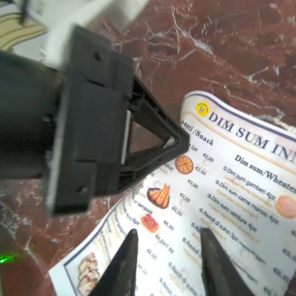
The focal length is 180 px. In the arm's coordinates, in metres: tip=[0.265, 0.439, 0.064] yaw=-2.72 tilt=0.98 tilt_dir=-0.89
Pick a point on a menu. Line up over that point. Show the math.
Menu: pixel (247, 199)
Where the gripper would land: (192, 236)
Error right in the picture ≈ 0.043 m
Error up in the picture ≈ 0.023 m
Picture right, in the arm's axes = (cos(yaw), sin(yaw)) = (cos(-2.72), sin(-2.72)) = (-0.912, -0.409)
Picture up, in the arm's axes = (-sin(yaw), cos(yaw)) = (0.409, -0.912)
Move = error right * picture right + error up * picture up = 0.043 * (-0.912, -0.409) + 0.023 * (0.409, -0.912) = (-0.030, -0.039) m
Goal = tip + move = (0.265, 0.439) + (-0.030, -0.039) = (0.235, 0.400) m
Distance to move = sqrt((-0.030)^2 + (-0.039)^2) = 0.049 m
Lined up already (within 0.02 m)? 0.049 >= 0.02, so no
